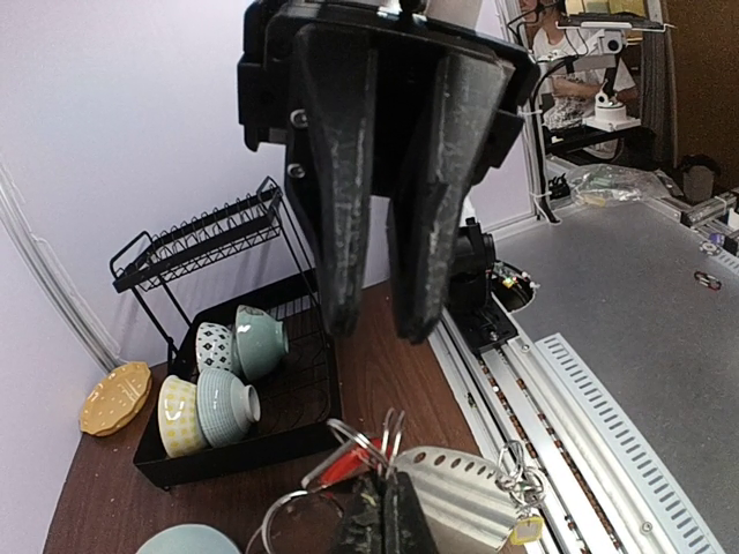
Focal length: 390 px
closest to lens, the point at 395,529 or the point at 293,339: The point at 395,529
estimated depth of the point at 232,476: 44.2 centimeters
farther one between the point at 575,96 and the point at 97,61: The point at 575,96
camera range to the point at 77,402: 61.3 centimeters
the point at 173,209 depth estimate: 63.6 centimeters
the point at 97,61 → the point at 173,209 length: 31.7 centimeters
